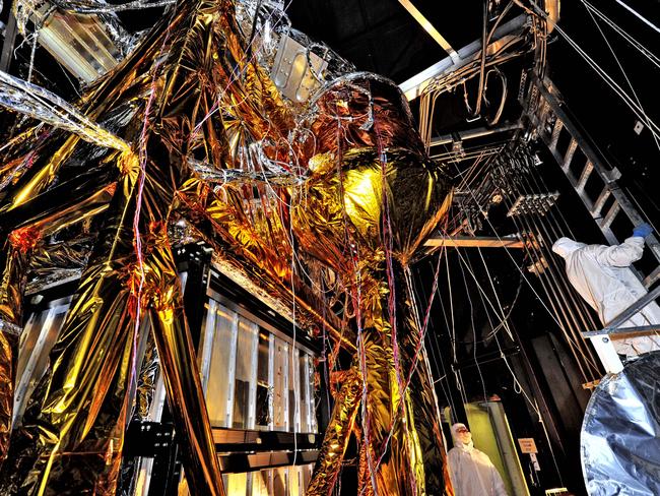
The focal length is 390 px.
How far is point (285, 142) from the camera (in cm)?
304.7
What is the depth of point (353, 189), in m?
2.65
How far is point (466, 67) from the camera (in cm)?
406.4
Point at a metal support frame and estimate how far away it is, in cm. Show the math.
Location: (463, 56)
Edges: (403, 93), (527, 17)
Size in the image = √((527 − 403)² + (93 − 17)²) = 145 px
Real size ≈ 155.1 cm
Depth = focal length × real size / size in the image = 390 × 155.1 / 145 = 417.2 cm
